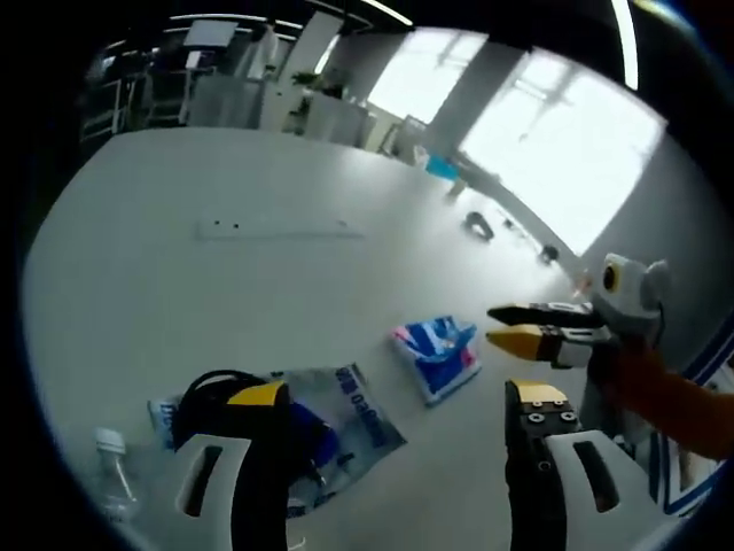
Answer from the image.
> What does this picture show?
A wide-angle view from a gripper over a white table with a few packages and a bottle on it, another robotic gripper at the right, and bright windows in the room behind.
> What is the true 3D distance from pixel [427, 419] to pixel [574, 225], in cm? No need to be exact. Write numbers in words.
Two hundred twenty-eight centimetres.
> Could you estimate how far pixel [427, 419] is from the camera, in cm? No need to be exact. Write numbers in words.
Twenty-five centimetres.
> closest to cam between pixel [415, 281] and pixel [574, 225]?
Pixel [415, 281].
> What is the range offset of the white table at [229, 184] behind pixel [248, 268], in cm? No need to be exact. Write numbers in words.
Nine centimetres.
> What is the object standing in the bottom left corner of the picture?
It is a clear plastic bottle with a white cap.
